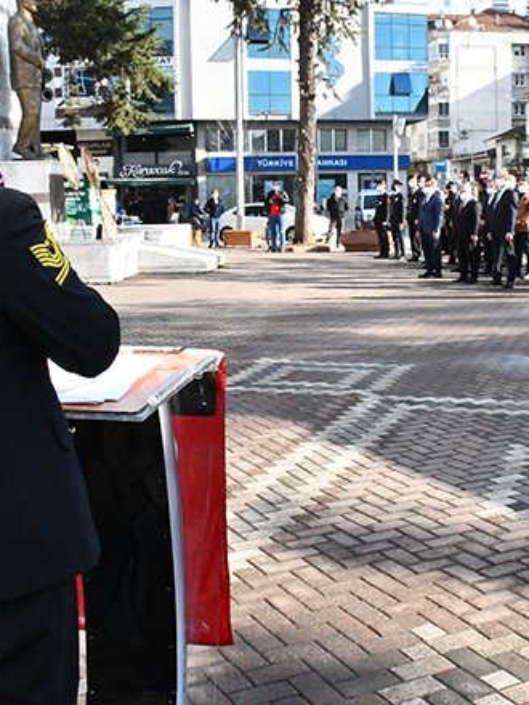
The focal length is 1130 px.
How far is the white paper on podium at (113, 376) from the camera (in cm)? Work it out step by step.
Opposite edges: (49, 374), (163, 362)
Real span ≈ 31.8 cm
Apparent span = √((163 - 49)² + (374 - 362)²) = 115 px
Depth = focal length · real span / apparent span = 1130 · 31.8 / 115 = 312.5 cm
